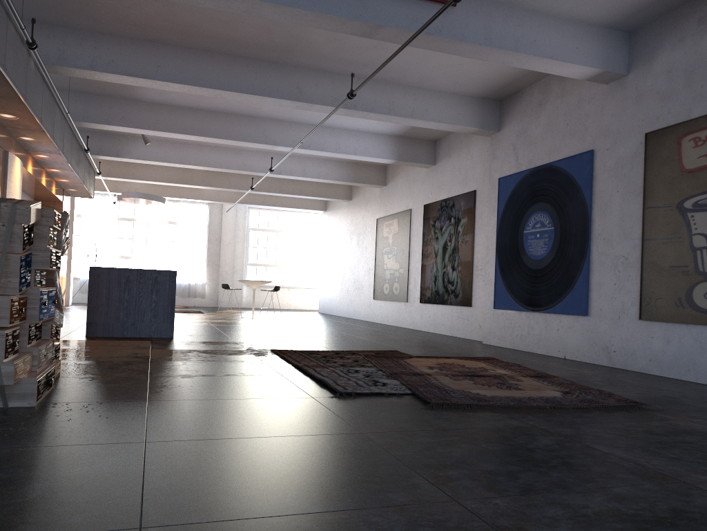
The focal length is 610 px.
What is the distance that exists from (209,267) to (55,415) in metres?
19.3

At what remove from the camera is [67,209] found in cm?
1382

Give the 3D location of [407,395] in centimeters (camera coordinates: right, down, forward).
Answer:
(21, 88, 464)

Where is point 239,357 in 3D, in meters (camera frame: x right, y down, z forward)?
(-1.53, 0.85, 6.68)

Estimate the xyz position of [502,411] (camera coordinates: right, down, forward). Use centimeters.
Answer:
(83, 89, 412)

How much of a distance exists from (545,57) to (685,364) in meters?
3.64

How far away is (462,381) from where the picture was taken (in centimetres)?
529

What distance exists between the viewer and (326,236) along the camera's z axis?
2071 centimetres

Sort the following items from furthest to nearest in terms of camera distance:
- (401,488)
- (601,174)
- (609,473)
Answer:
(601,174), (609,473), (401,488)

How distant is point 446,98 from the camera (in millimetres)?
9644

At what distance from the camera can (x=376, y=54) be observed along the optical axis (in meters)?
8.23

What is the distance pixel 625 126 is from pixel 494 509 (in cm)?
621

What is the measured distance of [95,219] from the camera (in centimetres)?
2092

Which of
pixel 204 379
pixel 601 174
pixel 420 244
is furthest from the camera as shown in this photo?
pixel 420 244

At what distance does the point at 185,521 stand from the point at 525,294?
7603mm

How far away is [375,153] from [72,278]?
444 inches

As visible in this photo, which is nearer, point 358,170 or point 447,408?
point 447,408

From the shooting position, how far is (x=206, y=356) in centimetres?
662

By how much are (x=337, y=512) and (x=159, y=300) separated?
7.23m

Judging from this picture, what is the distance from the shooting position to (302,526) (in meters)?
1.98

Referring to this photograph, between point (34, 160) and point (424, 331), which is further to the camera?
point (424, 331)

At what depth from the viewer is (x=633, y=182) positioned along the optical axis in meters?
7.09

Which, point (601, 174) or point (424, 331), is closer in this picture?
point (601, 174)
